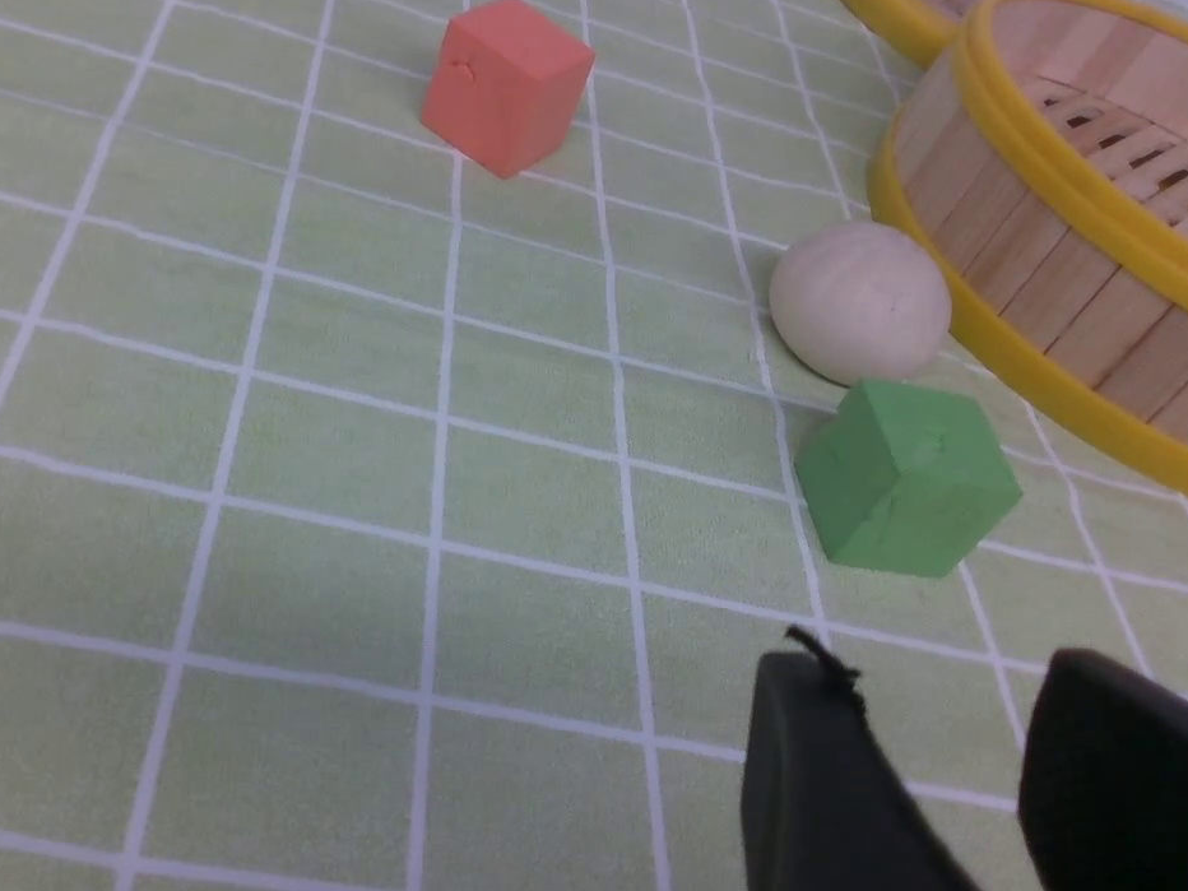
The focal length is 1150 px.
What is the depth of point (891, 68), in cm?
50.9
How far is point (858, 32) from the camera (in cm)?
52.4
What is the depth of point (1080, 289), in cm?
35.2
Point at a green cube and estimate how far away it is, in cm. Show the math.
Location: (910, 487)
Edges: (826, 554), (977, 404)
Span in the image = sqrt((977 - 826)^2 + (554 - 404)^2) = 213 px
Actual span: about 5.5 cm
Distance = focal length * actual span / span in the image = 1150 * 5.5 / 213 = 29.7 cm
